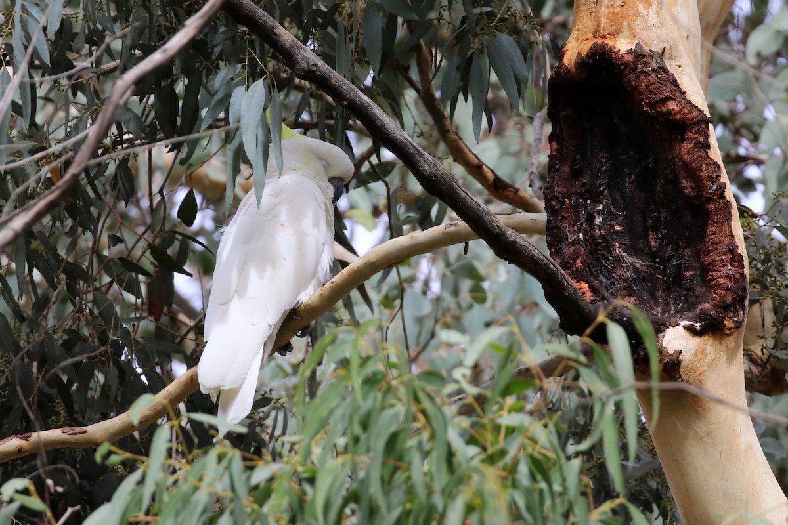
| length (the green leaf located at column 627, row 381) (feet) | 0.6 |
